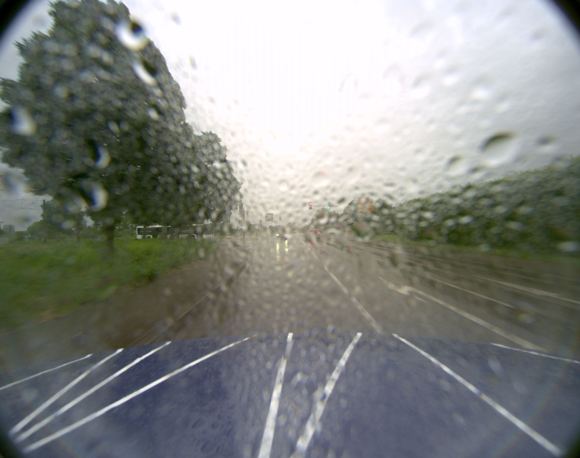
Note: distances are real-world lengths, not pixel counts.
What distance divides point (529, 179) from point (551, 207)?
5.67 ft

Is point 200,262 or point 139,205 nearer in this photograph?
point 139,205

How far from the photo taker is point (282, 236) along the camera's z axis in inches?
1292

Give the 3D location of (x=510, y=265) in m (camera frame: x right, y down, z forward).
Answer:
(9.23, 1.44, 8.57)

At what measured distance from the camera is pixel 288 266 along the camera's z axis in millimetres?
8807

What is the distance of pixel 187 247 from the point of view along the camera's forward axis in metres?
13.7

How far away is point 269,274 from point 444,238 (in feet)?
44.6

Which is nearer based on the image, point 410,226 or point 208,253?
point 208,253

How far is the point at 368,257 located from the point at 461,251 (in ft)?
17.5

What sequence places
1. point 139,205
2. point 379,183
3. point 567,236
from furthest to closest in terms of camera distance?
point 379,183 → point 567,236 → point 139,205

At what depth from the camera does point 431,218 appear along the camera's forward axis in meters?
15.4

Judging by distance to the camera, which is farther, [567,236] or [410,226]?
[410,226]

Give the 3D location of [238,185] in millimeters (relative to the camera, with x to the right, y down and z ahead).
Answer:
(-4350, -3795, 16788)

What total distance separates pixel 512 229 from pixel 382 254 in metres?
5.94

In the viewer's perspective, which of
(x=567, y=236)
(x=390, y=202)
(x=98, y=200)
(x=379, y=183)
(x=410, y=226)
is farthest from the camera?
(x=390, y=202)

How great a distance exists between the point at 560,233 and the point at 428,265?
8.01m

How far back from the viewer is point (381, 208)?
6363 cm

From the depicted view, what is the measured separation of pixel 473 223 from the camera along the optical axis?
472 inches

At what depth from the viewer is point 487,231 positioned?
11.2 m

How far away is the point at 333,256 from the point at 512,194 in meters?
8.95

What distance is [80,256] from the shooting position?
1052 cm

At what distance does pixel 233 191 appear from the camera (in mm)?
16536

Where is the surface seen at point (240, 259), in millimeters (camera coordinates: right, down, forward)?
(-2568, 1448, 10333)
